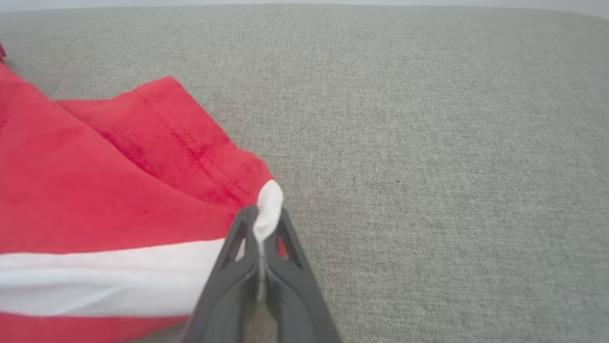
### Point (x=548, y=173) is how far from the camera? I need it in mm. Answer in JSON.
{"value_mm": 170}

### From where the camera stands, is point (x=197, y=134) or point (x=491, y=311) closer? Answer in JSON.
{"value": "point (x=491, y=311)"}

### How much distance separates the camera from point (x=72, y=294)? I need it in mm. Answer in JSON.
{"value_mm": 105}

### Estimate how far from the lens point (x=263, y=57) is. I need it in mm. Answer in JSON.
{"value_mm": 242}

### How far is point (x=114, y=82) from where the picture was taken? I need it in mm. Answer in JSON.
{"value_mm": 214}

### Determine the distance from point (x=491, y=311) to point (x=548, y=173). I need it in mm. Answer in JSON.
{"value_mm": 84}

### How far is point (x=491, y=84) away from point (x=197, y=134)? I need it in mm. Answer in JSON.
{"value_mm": 180}

